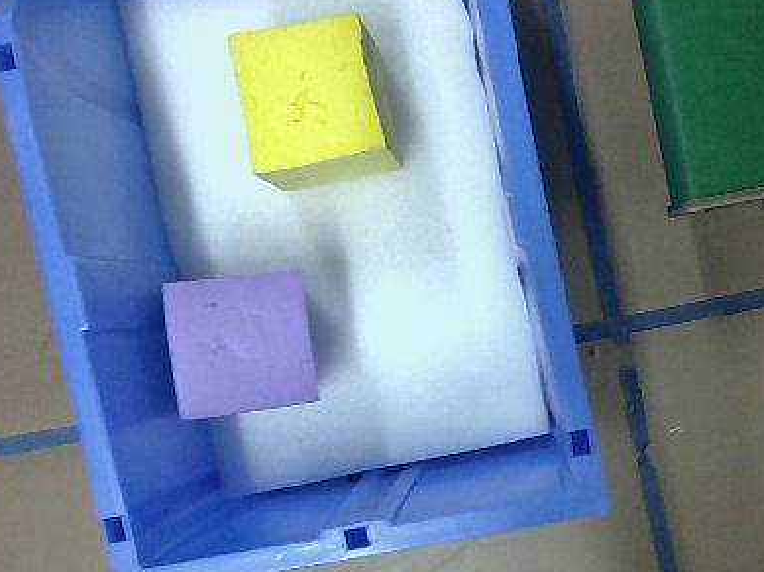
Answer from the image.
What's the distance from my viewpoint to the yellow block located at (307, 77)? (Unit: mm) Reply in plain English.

Along the camera's viewing axis, the yellow block located at (307, 77) is 401 millimetres out.

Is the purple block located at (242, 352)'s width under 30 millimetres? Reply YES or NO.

NO

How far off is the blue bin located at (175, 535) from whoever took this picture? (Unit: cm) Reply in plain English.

The blue bin located at (175, 535) has a depth from the camera of 40.4 centimetres.

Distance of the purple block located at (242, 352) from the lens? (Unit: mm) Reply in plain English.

The distance between the lens and the purple block located at (242, 352) is 402 millimetres.

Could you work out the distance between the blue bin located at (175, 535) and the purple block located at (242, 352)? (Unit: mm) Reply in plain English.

The purple block located at (242, 352) lies at a distance from the blue bin located at (175, 535) of about 86 millimetres.

